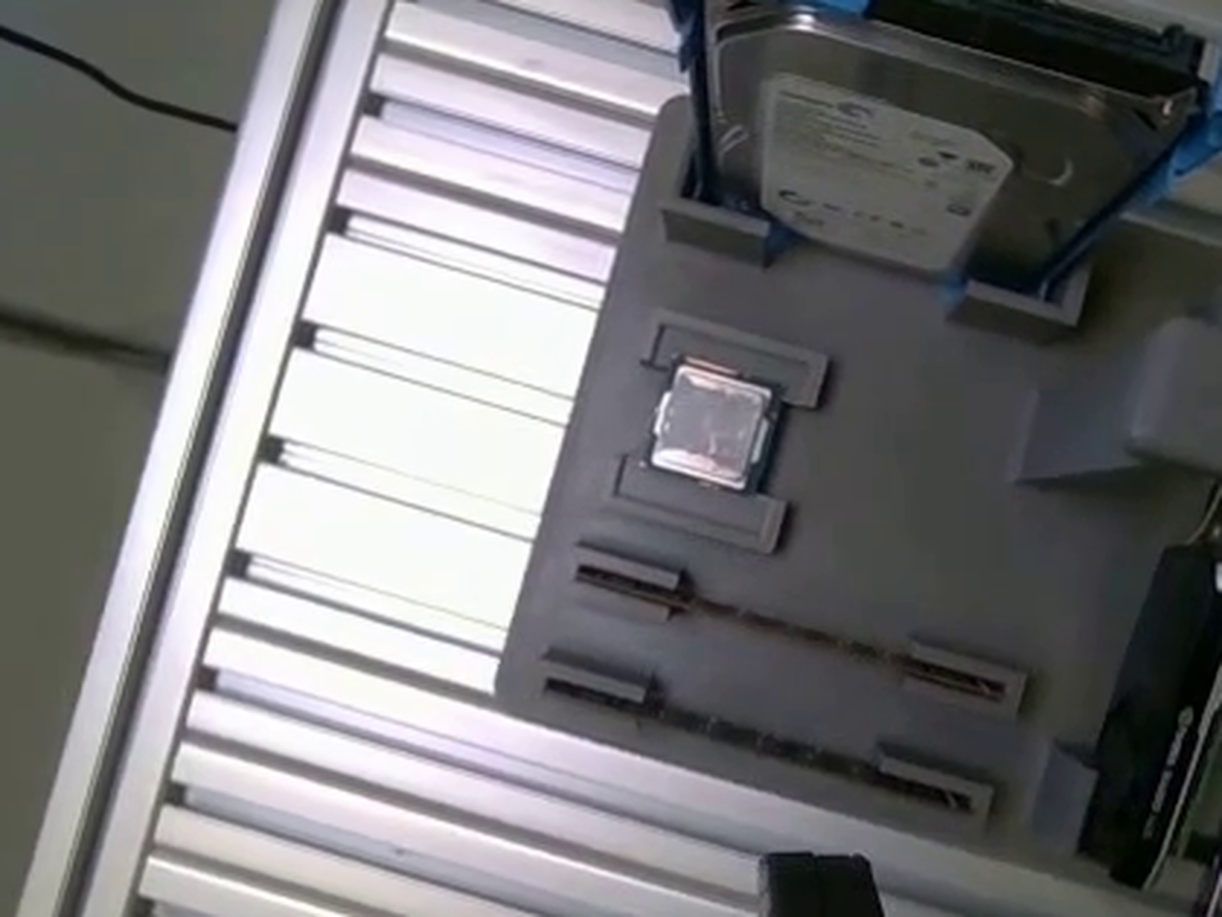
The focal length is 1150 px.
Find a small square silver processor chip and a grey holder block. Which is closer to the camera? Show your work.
Small square silver processor chip: at (711, 438), depth ≈ 35.7 cm
Grey holder block: at (1194, 400), depth ≈ 23.2 cm
Comparison: 23.2 < 35.7
Closer: grey holder block
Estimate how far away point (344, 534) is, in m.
0.378
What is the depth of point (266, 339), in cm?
37.7
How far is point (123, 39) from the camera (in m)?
1.203
